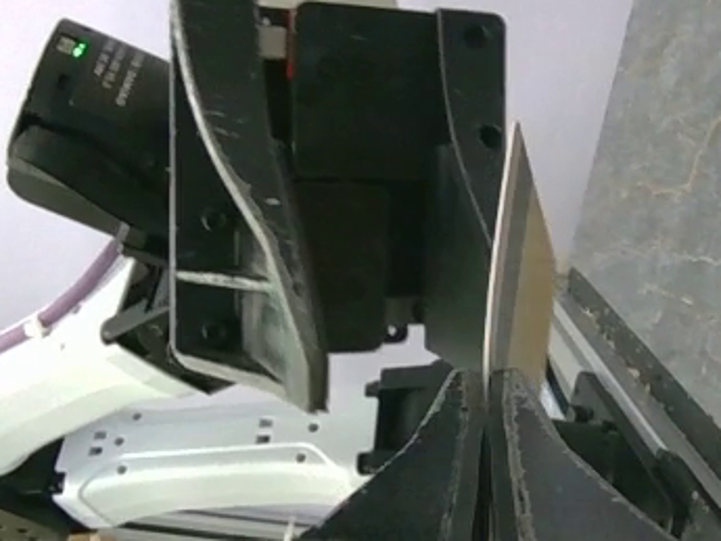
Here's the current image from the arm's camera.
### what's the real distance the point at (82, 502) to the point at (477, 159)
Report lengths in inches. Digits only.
15.5

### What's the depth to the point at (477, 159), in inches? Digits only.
9.2

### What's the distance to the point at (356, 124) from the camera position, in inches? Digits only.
10.2

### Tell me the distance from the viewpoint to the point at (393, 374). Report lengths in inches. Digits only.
20.6

